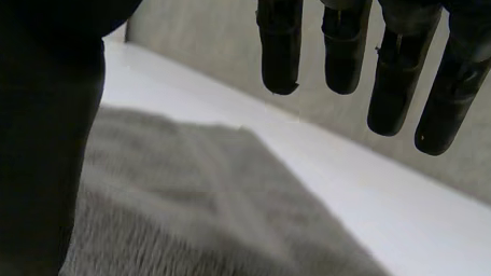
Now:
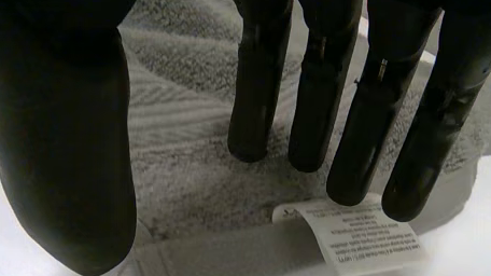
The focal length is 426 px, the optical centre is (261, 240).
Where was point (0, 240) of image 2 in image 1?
out of view
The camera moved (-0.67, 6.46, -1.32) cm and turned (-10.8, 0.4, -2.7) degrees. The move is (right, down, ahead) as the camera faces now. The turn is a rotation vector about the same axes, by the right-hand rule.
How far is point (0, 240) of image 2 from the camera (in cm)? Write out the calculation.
Same point in image 1: out of view, so can't triangulate
Estimated depth ~ 12.2 cm
